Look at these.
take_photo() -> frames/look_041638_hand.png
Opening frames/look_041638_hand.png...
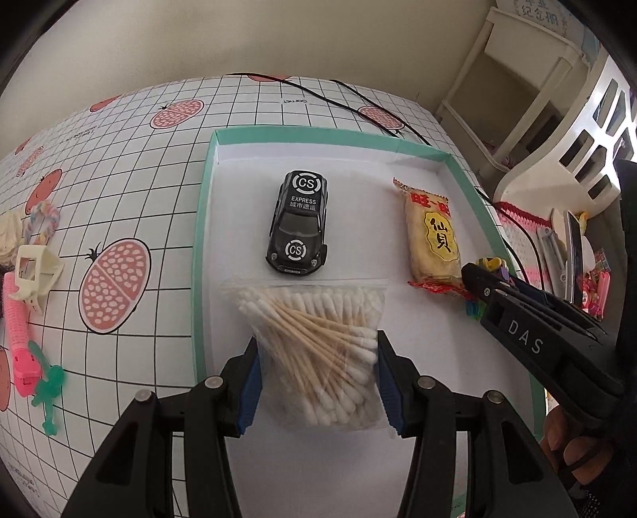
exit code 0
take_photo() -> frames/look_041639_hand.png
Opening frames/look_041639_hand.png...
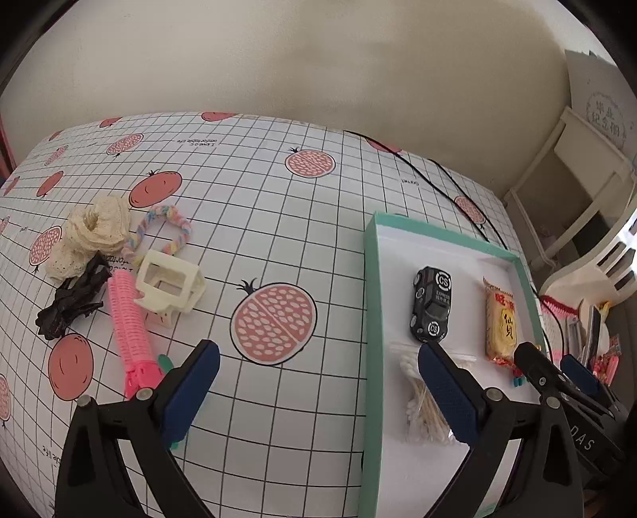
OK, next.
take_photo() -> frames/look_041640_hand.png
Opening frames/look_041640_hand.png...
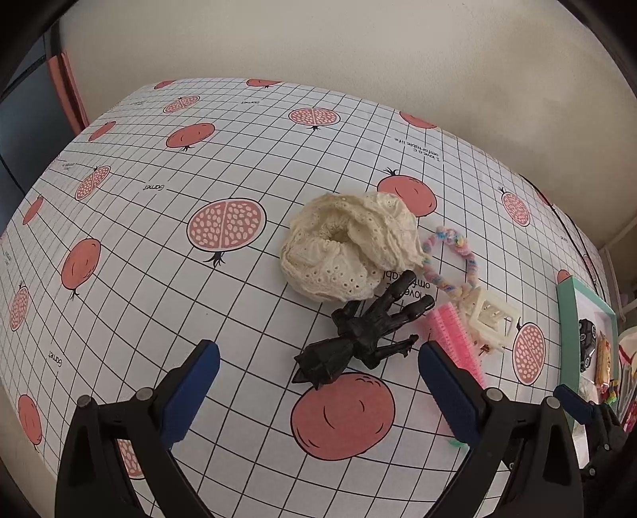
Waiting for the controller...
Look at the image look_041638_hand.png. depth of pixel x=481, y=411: 5.9 cm
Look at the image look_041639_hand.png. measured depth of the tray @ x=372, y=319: 18.8 cm
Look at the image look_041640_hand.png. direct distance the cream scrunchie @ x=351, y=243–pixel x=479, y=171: 29.1 cm
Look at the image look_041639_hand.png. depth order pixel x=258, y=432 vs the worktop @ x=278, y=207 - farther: the worktop @ x=278, y=207
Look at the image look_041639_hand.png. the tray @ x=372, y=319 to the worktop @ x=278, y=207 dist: 14.6 cm
